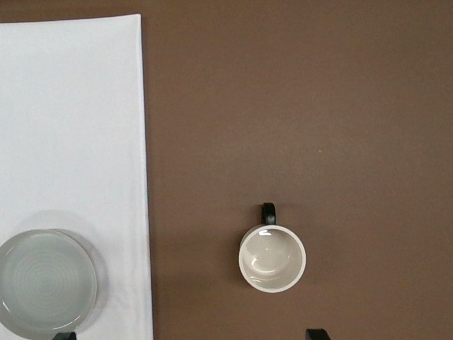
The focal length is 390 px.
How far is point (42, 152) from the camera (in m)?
0.64
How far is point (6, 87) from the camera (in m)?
0.64
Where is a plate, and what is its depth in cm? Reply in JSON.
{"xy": [40, 277], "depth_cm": 63.6}
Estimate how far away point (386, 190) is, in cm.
61.4
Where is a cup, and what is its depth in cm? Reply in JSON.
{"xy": [271, 250], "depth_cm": 61.3}
